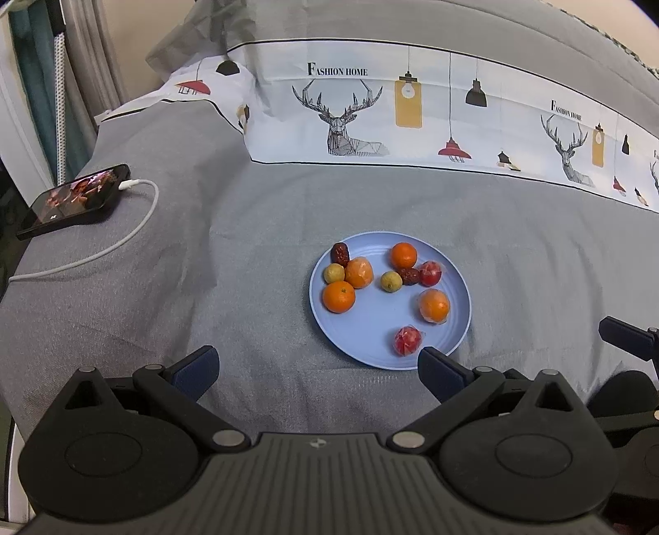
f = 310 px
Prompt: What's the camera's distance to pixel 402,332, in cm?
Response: 31.8 cm

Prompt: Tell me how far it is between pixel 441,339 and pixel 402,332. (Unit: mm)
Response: 57 mm

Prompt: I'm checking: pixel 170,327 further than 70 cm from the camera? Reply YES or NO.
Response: NO

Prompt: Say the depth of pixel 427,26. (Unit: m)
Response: 0.468 m

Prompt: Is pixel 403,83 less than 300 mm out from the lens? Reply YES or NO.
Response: NO

